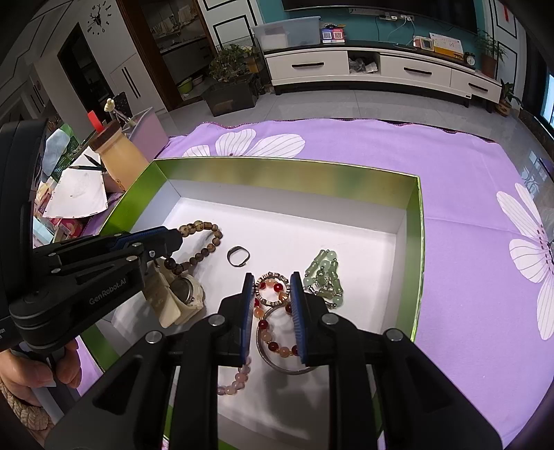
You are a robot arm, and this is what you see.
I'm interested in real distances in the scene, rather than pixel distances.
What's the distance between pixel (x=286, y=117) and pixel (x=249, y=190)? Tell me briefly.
Around 123.5 centimeters.
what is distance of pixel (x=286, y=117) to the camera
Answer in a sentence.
The depth is 124.6 centimeters.
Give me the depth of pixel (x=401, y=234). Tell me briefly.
14.9 centimeters from the camera.
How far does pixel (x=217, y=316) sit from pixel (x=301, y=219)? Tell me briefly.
Somewhere around 14.5 centimeters.
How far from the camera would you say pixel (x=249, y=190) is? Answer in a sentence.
It's 20.4 centimeters away.
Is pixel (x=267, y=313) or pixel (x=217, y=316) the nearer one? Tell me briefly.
Should be pixel (x=217, y=316).
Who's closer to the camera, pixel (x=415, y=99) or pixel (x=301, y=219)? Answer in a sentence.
It's pixel (x=301, y=219).
